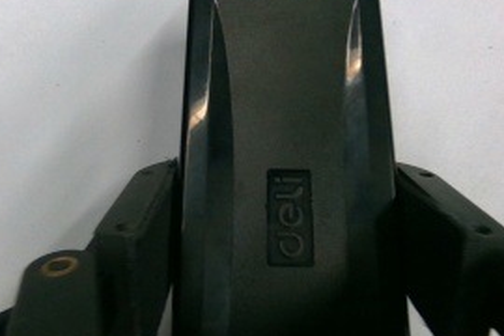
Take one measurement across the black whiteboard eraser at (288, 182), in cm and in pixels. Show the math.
Real size ≈ 4.2 cm
Endpoints: (183, 182), (392, 182)
Size in the image = 392 − 183 = 209 px
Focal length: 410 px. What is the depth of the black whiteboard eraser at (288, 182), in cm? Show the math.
Depth = focal length × real size ÷ size in the image = 410 × 4.2 ÷ 209 = 8.2 cm
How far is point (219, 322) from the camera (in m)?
0.074
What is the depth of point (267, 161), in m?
0.082
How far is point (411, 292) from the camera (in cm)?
7.9
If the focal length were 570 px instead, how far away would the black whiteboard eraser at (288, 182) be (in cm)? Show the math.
Depth = focal length × real size ÷ size in the image = 570 × 4.2 ÷ 209 = 11.5 cm
